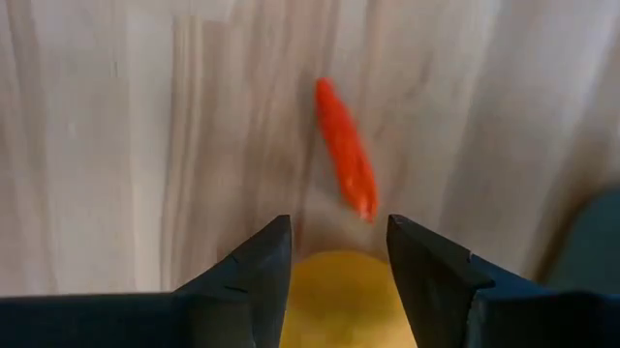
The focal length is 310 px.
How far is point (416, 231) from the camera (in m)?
0.090
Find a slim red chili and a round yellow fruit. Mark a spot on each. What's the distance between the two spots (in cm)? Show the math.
Slim red chili: pixel (346, 150), depth ~ 11.7 cm
Round yellow fruit: pixel (338, 289), depth ~ 11.0 cm
Gap in the image plane ~ 5.0 cm
Depth gap = 11.7 - 11.0 = 0.7 cm
Distance = sqrt(gap in the image plane**2 + depth gap**2) = sqrt(5.0**2 + 0.7**2) = 5.0 cm
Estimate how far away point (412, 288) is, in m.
0.086
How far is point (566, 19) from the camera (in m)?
0.113
